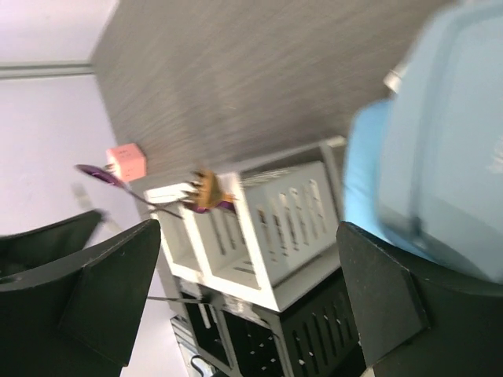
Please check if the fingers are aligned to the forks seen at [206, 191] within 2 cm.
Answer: no
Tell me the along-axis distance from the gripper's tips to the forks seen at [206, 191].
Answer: 38 mm
